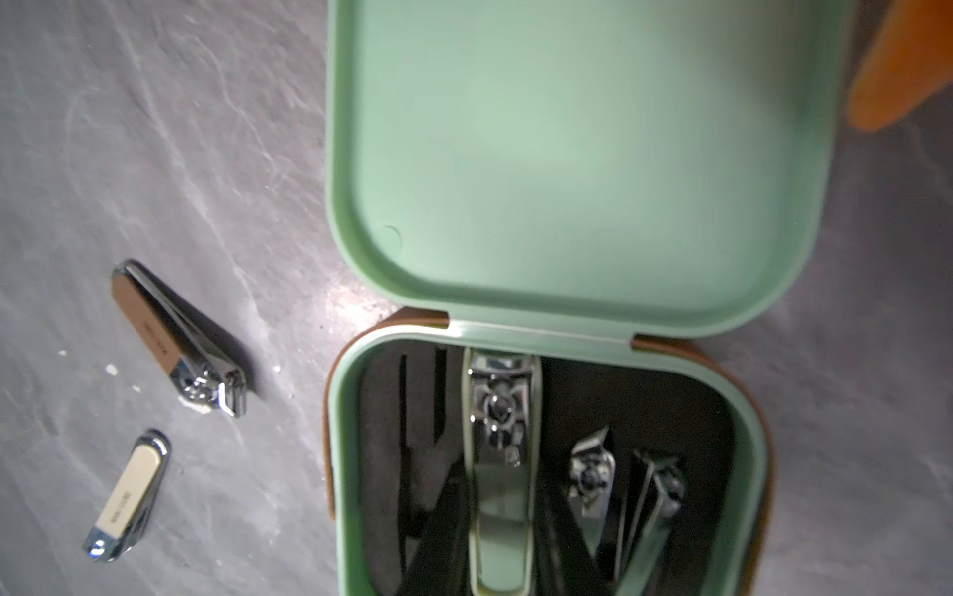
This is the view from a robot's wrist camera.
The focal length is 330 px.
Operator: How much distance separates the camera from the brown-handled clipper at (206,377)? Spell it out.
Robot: one hundred three millimetres
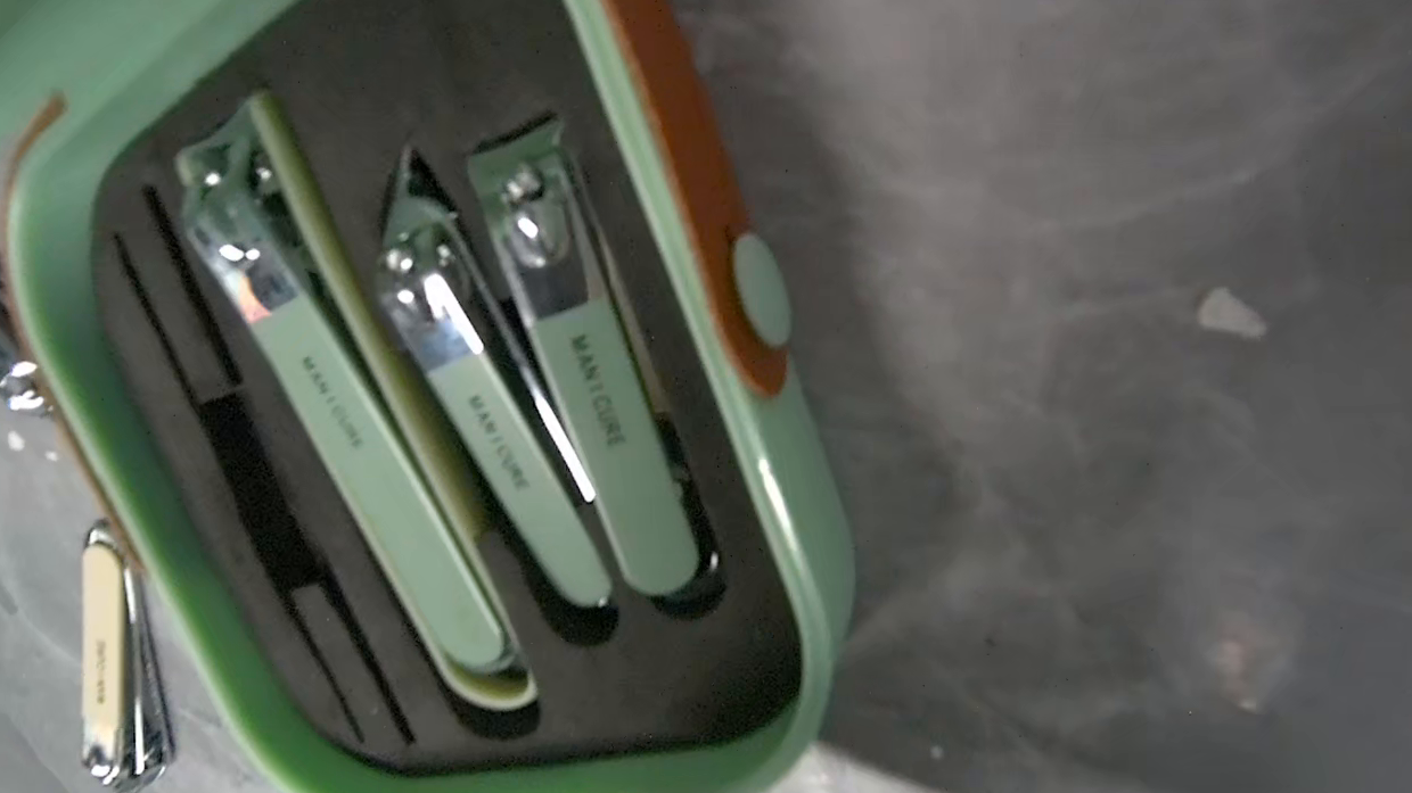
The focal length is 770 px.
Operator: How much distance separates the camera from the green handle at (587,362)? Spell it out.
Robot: ninety millimetres
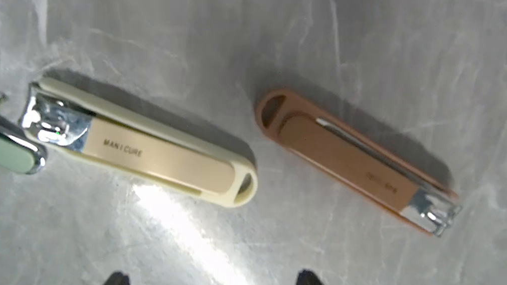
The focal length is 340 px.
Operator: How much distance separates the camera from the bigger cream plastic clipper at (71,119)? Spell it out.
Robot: one hundred twelve millimetres
